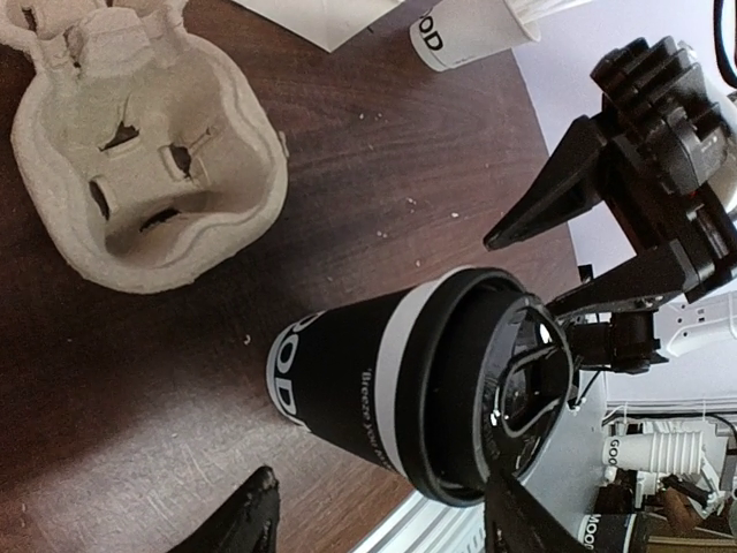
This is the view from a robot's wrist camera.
The camera is separated from the surface at (673, 260) by 4.7 inches.
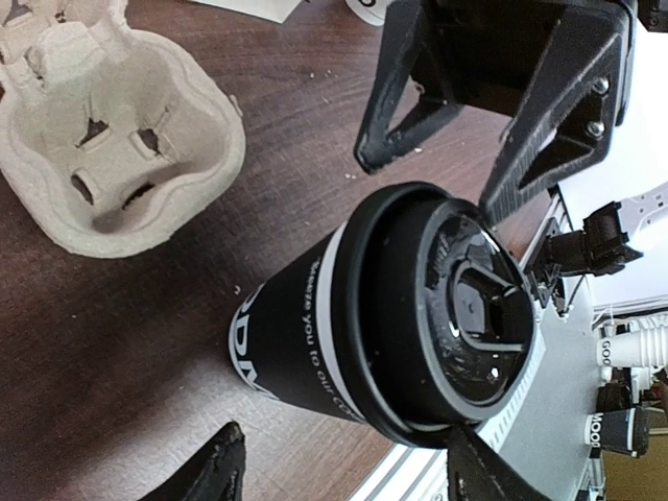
The camera is separated from the surface at (473, 175) by 15.1 inches.
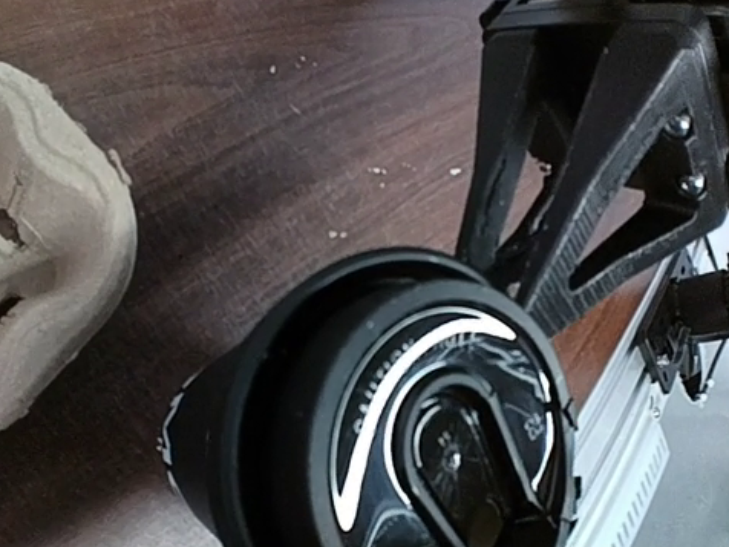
The camera is separated from the surface at (8, 258) by 6.0 inches.
